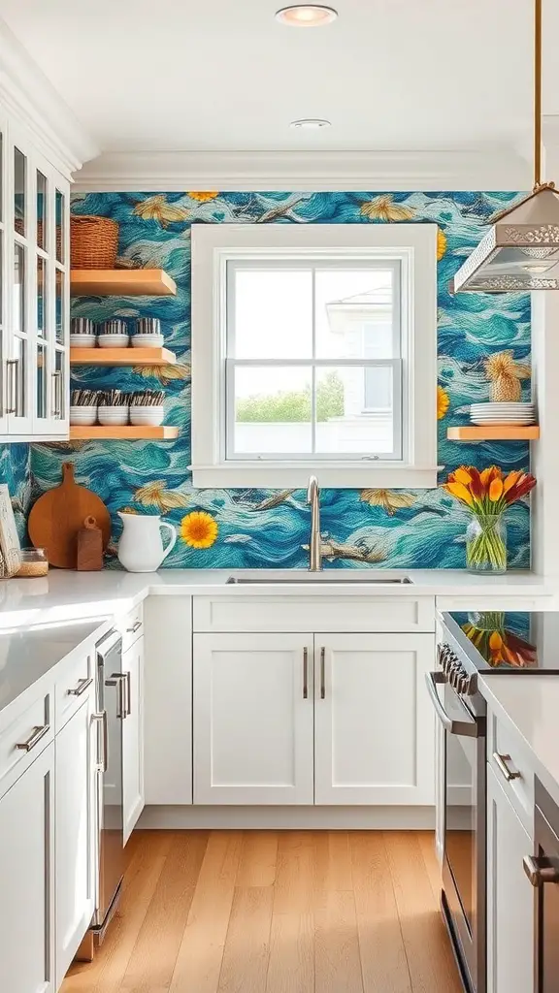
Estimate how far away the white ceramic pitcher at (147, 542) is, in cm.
415.2
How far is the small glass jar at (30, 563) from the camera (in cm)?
390.4
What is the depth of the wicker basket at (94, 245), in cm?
410.5
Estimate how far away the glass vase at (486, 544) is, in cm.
410.9
